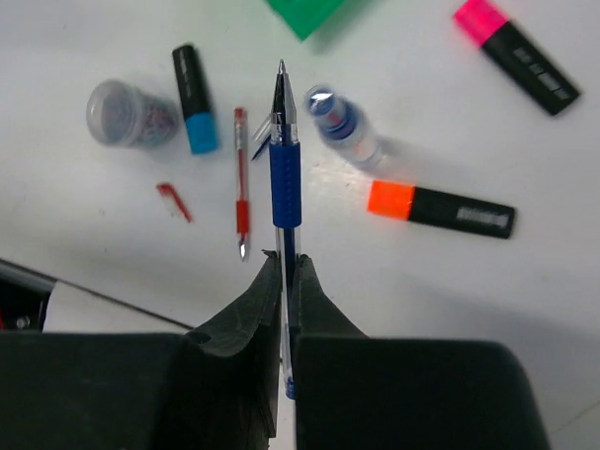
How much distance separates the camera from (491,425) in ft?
0.096

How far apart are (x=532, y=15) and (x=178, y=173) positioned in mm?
321

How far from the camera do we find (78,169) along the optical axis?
16.32 inches

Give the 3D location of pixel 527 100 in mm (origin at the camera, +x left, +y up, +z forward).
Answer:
(-166, 91, 277)

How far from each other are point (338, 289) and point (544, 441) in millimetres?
295

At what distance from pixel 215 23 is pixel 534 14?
26.7cm

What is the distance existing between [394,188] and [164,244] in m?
0.225

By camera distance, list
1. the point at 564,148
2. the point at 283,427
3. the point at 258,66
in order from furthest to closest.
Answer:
1. the point at 258,66
2. the point at 564,148
3. the point at 283,427

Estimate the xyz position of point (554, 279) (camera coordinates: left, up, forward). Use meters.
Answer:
(-0.180, -0.039, 0.271)

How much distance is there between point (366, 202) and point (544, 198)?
128 millimetres

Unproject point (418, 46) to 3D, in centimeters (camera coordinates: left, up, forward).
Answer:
(-9.4, 14.1, 30.2)

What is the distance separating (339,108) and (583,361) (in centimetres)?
24.3

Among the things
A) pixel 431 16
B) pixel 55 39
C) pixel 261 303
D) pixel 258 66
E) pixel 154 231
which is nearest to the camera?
pixel 261 303

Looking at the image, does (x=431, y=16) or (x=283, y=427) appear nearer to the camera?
(x=283, y=427)

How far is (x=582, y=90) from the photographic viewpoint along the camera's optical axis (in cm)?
26.5

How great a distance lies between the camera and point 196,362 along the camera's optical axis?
0.041m

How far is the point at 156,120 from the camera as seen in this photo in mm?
348

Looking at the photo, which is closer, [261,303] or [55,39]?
[261,303]

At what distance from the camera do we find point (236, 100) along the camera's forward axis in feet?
1.160

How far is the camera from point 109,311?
0.396 meters

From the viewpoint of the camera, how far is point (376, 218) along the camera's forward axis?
31.2 centimetres

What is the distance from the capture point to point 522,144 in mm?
278

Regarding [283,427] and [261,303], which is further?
[261,303]
